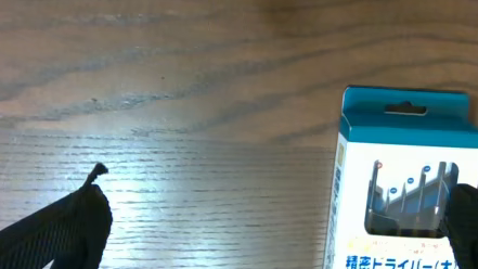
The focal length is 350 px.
The printed blue-and-white box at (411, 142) is at a depth of 0.18 m.
The left-right offset of the printed blue-and-white box with respect to the end effector is 0.07 m to the right.
